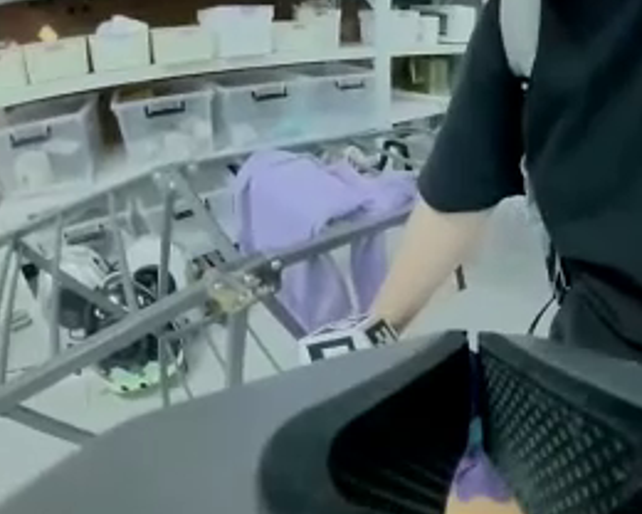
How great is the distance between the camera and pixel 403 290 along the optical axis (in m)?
0.457

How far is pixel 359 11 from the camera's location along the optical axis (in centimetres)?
227.6

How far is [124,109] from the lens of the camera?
1494 millimetres

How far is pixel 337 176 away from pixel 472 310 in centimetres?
114.2

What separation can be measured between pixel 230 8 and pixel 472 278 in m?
1.668

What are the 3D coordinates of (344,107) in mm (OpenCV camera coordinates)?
(95, -804, 1960)

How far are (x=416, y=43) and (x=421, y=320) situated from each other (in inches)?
66.60

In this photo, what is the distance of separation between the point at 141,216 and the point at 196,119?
474mm

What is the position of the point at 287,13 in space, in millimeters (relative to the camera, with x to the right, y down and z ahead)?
(-314, -1517, 2153)

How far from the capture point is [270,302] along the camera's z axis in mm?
527

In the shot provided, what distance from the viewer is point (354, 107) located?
1.988m

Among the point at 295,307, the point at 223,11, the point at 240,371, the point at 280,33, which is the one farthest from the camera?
the point at 280,33

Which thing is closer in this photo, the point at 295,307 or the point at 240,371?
the point at 240,371

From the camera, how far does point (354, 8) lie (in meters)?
2.249

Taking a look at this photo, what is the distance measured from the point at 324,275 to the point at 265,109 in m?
1.372

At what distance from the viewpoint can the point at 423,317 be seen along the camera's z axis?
162.7 centimetres

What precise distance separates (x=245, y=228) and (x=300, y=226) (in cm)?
19.7

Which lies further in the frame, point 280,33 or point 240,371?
point 280,33

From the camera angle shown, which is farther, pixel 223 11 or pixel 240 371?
pixel 223 11

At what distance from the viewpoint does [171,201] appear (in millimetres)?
839

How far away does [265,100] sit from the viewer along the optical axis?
1727 mm

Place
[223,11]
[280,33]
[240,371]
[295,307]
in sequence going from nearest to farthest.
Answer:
[240,371]
[295,307]
[223,11]
[280,33]

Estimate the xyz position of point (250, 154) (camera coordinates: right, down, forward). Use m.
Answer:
(-0.366, -0.494, 1.904)
